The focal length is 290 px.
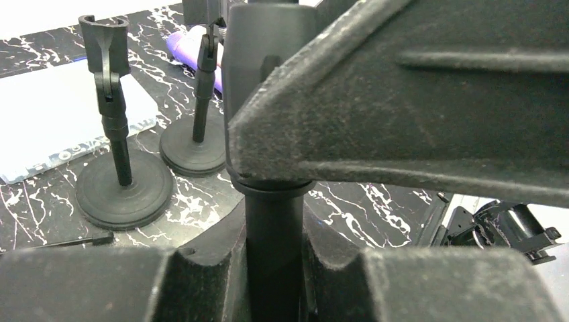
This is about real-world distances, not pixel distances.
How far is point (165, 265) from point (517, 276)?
4.3 centimetres

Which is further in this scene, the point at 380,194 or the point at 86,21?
the point at 380,194

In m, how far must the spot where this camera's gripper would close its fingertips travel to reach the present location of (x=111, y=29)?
0.206

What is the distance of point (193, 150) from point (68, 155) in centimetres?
15.9

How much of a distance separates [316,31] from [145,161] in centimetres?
38.3

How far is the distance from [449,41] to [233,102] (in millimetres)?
44

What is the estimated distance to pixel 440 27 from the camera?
48 millimetres

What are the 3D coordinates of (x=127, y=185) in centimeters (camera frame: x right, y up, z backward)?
(-19.1, -2.7, -36.3)

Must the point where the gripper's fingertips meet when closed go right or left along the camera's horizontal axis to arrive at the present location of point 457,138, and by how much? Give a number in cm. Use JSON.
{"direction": "right", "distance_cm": 3.7}

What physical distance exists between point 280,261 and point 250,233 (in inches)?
0.49

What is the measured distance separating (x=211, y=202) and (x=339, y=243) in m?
0.344

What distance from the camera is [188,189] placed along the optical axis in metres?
0.408

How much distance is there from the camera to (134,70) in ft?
1.677

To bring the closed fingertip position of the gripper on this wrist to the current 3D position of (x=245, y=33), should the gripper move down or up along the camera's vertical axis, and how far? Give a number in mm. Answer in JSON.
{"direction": "up", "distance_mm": 45}

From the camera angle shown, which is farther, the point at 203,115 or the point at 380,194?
the point at 380,194

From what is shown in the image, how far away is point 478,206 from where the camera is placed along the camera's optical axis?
57.5 centimetres

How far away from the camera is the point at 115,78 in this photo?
0.241 meters

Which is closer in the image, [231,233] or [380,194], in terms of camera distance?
[231,233]

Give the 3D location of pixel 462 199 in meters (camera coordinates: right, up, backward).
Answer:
(0.361, -0.070, -0.566)

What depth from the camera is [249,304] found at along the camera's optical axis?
0.303 ft

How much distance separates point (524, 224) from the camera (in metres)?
0.369

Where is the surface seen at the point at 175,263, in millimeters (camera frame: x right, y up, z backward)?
(-14, -14, -39)

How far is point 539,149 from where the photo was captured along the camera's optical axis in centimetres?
5.6

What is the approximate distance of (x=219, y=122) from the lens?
0.496 meters

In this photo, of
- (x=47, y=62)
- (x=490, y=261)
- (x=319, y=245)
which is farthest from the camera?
(x=47, y=62)

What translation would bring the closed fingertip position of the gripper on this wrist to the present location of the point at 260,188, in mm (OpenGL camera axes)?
(-3, 11, 73)

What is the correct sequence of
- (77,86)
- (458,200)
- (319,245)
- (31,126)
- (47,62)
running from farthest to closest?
(458,200) → (47,62) → (77,86) → (31,126) → (319,245)
